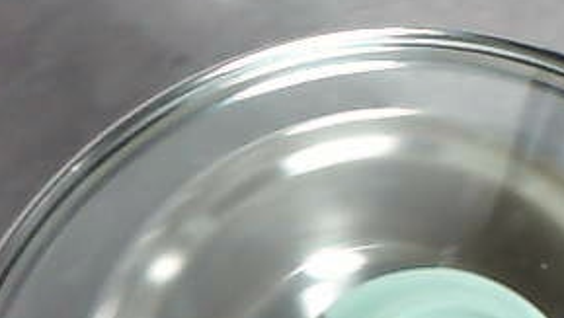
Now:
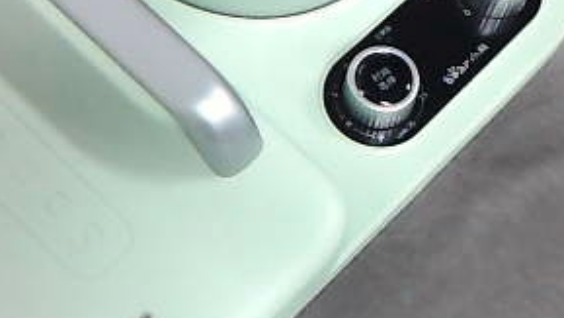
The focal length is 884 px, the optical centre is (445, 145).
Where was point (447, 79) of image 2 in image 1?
out of view
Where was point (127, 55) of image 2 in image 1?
out of view
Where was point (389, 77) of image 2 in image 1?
out of view
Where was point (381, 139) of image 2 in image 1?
out of view
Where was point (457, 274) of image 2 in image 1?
out of view
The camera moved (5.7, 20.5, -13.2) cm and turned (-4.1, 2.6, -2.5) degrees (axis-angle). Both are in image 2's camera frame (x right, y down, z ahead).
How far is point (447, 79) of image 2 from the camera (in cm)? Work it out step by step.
In image 1: out of view, so can't triangulate
Depth ~ 41.8 cm
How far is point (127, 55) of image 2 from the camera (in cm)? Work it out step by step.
In image 1: out of view, so can't triangulate
Depth ~ 32.4 cm
